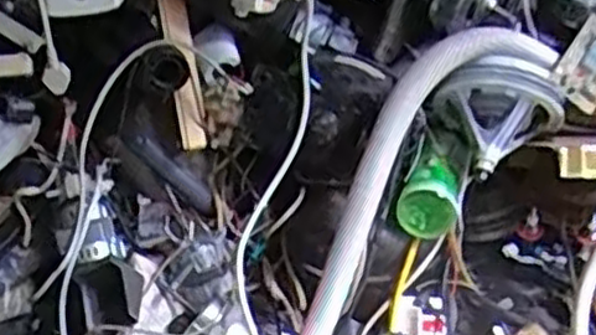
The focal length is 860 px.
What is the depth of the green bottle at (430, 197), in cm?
101.1
